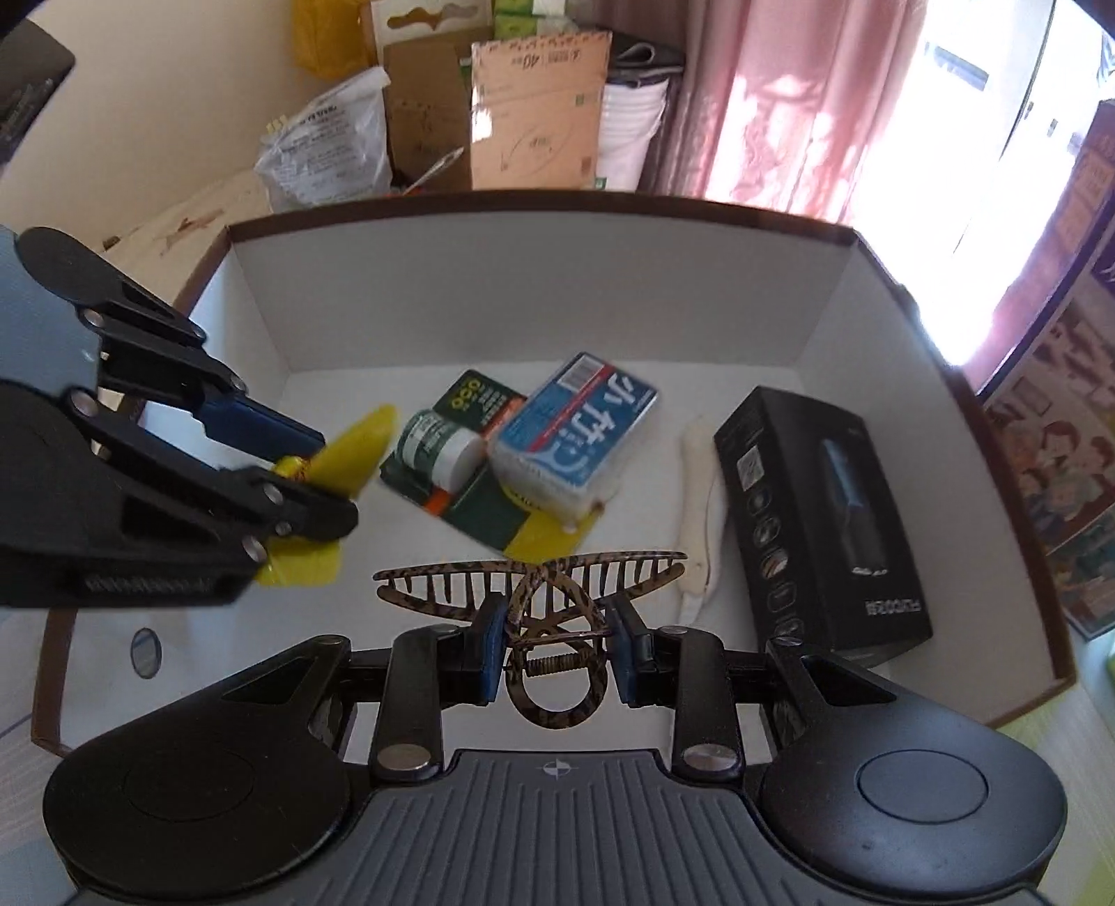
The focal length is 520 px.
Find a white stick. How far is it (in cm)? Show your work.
Location: (696, 501)
Opposite edges: (680, 519), (725, 521)
Apparent size = sqrt((725 - 680)^2 + (521 - 519)^2) = 45 px
Actual size ≈ 2.2 cm
Distance from the camera = focal length * actual size / apparent size = 520 * 2.2 / 45 = 25.4 cm
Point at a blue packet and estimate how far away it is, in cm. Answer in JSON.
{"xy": [578, 432], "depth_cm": 23.9}
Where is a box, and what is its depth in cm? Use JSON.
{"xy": [529, 293], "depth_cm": 26.0}
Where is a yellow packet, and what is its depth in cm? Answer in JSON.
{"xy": [348, 453], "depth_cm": 15.3}
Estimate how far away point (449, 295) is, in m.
0.260
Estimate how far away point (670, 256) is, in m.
0.241
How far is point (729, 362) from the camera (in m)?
0.306
